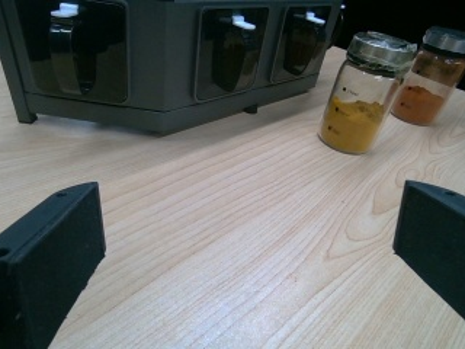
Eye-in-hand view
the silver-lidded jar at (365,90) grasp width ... 54 millimetres.
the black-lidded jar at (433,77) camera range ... 366 millimetres.
